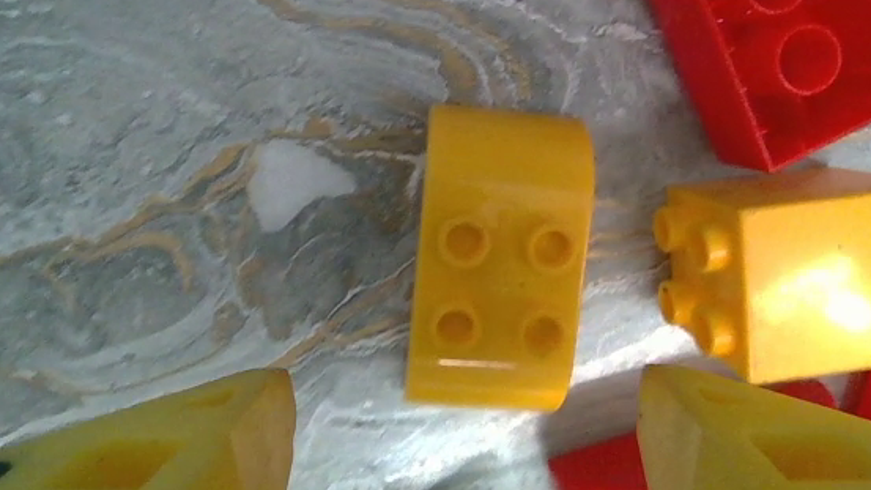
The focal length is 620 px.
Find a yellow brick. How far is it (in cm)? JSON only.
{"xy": [500, 257], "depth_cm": 11.4}
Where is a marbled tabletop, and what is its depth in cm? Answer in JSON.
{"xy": [178, 29], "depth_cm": 12.5}
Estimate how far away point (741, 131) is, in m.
0.114
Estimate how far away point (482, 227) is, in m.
0.111
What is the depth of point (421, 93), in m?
0.130
